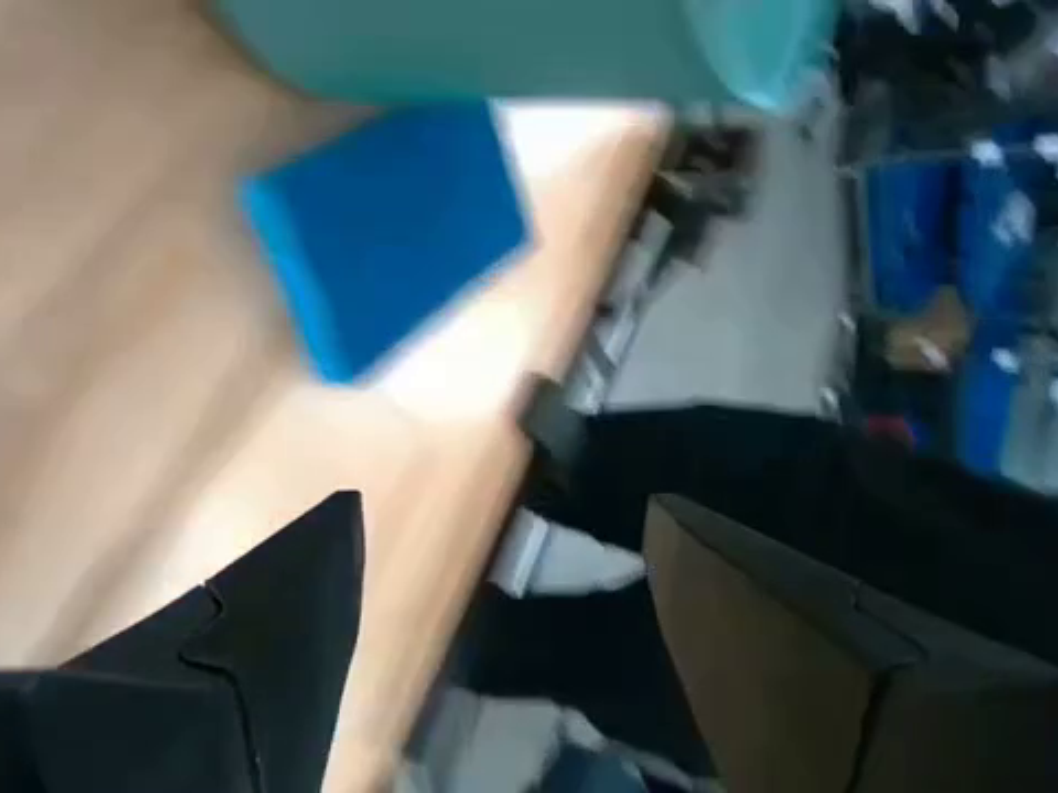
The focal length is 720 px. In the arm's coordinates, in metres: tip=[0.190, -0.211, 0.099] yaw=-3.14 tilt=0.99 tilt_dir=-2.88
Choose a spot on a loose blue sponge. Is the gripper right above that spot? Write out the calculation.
Loose blue sponge: pixel (386, 232)
Going straight down, the gripper lands at: (106, 448)
Offset right in the picture ≈ 0.087 m
Offset up in the picture ≈ 0.058 m
Picture right, in the arm's axes = (cos(yaw), sin(yaw)) = (cos(-3.14), sin(-3.14)) = (-1.000, -0.002)
Picture up, in the arm's axes = (-sin(yaw), cos(yaw)) = (0.002, -1.000)
Move = offset right × picture right + offset up × picture up = 0.087 × (-1.000, -0.002) + 0.058 × (0.002, -1.000) = (-0.087, -0.058) m
New position = tip + move = (0.190, -0.211) + (-0.087, -0.058) = (0.103, -0.269) m
Length of the move = √((-0.087)² + (-0.058)²) = 0.105 m
Lined up (within 0.02 m)? 0.105 ≥ 0.02, so no
